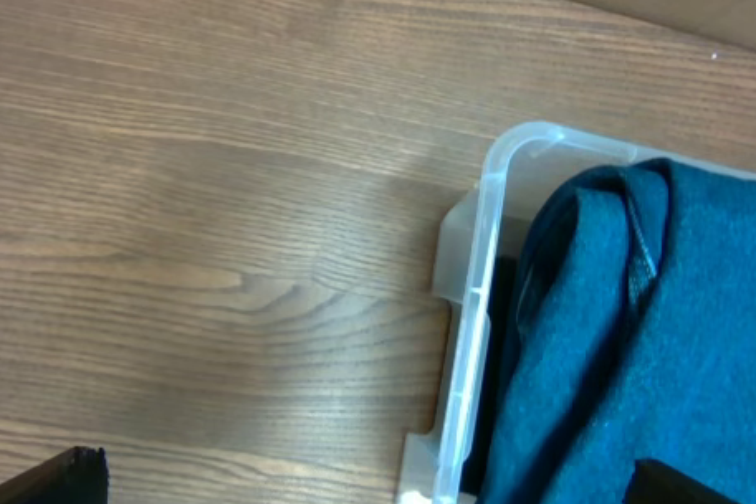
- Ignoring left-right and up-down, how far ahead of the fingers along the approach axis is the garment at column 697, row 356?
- 16 centimeters
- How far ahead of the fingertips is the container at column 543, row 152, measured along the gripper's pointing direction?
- 21 centimeters
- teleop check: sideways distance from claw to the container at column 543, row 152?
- Right 9 centimeters
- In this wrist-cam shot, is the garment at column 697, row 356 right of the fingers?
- Yes
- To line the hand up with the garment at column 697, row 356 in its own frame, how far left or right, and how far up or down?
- Right 17 centimeters, down 8 centimeters
